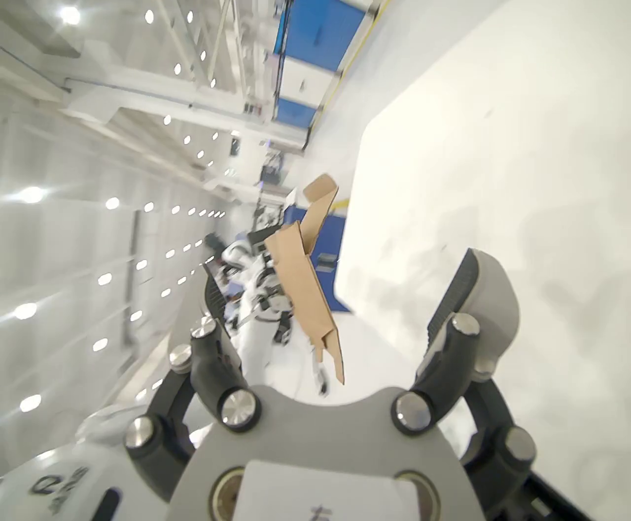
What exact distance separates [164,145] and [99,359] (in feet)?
15.357

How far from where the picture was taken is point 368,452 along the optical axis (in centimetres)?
5.0

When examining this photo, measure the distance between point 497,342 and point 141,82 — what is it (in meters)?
5.213

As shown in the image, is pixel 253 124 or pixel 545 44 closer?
pixel 545 44

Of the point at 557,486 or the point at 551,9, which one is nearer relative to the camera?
the point at 557,486

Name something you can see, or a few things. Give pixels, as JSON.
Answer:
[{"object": "carton", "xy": [306, 290]}]

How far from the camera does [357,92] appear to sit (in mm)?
3327

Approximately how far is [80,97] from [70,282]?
8.939 ft

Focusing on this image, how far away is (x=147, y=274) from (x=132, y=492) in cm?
645.7

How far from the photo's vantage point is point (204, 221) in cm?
689.4

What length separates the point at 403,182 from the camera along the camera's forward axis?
532 mm

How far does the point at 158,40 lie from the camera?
13.166 ft

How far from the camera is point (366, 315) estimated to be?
22.73 inches

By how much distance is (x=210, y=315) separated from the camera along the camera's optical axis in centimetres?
8.9

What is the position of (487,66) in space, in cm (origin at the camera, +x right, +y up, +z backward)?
(25.4, 29.0, -36.0)

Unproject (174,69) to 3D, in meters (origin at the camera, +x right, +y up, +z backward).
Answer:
(-3.160, 3.742, -4.608)

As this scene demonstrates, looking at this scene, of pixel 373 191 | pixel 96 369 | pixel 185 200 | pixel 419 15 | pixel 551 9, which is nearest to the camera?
pixel 551 9

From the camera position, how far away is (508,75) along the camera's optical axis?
12.73 inches
